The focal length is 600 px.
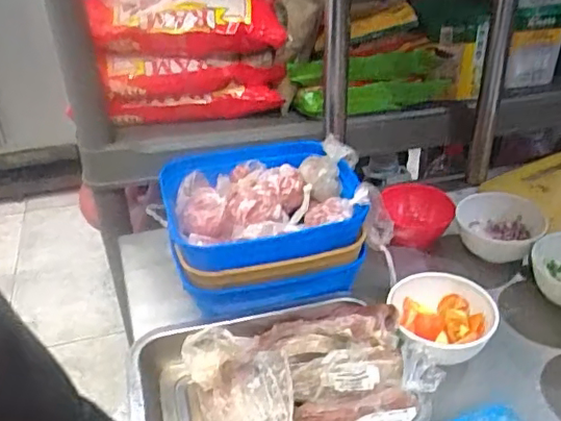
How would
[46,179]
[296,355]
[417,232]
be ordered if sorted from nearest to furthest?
1. [296,355]
2. [417,232]
3. [46,179]

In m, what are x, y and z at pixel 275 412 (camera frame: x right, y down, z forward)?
(-0.004, 0.171, 0.516)

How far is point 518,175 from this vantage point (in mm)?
878

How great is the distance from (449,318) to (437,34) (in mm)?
401

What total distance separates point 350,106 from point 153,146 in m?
0.27

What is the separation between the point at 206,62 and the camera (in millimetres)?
791

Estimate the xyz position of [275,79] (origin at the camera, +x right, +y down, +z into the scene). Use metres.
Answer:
(-0.007, -0.175, 0.814)

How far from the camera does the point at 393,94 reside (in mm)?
832

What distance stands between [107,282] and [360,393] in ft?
5.22

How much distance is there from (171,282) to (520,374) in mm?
404

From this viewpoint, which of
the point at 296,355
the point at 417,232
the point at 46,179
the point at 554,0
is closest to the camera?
the point at 296,355

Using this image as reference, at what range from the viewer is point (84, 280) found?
6.624 ft

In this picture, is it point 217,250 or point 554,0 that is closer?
point 217,250

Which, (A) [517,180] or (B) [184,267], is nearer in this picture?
(B) [184,267]

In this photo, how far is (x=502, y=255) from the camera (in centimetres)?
71.0

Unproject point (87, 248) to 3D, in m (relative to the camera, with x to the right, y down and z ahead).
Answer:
(-0.652, 0.129, 2.090)

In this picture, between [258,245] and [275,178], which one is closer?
[258,245]

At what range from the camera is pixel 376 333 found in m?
0.55

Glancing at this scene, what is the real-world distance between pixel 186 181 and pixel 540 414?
0.42m

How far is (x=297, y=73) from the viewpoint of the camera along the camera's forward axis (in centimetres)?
80.7

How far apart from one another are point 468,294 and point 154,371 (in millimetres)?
331

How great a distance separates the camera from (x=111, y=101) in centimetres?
80.5

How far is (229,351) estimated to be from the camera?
54.6 centimetres
